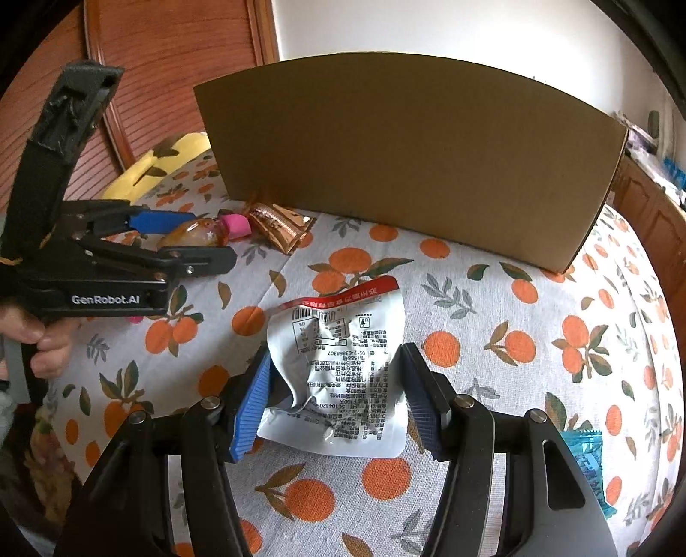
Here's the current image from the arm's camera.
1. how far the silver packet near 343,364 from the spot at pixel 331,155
5.2 in
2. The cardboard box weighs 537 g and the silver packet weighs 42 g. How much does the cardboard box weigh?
537 g
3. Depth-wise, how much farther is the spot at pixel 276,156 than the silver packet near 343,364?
3.1 in
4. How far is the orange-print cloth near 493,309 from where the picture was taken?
5.3 in
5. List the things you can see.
Two grippers, silver packet, brown wrapper, blue packet, cardboard box, tablecloth, hand, wooden panels
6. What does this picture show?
A gripper's jaws are around a silver and white packet on a patterned tablecloth, while a second hand-held gripper on the left holds a small item in front of a cardboard box.
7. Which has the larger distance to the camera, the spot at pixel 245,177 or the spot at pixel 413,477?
the spot at pixel 245,177
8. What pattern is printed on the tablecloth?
Oranges and leaves
